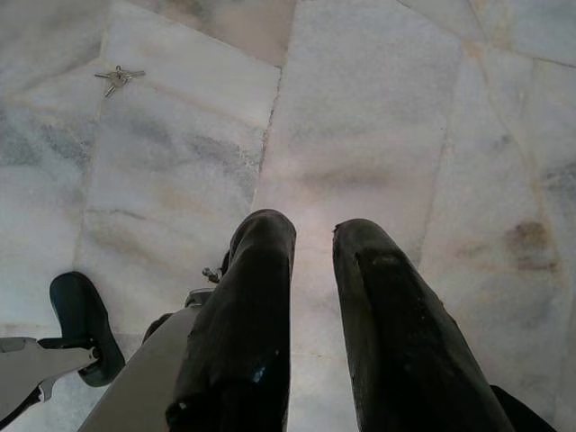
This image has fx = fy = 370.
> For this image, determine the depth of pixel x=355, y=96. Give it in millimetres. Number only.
681
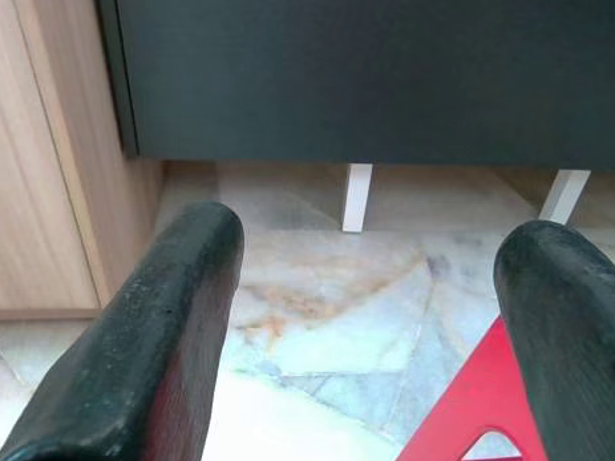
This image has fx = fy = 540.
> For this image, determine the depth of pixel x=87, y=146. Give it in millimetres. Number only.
633
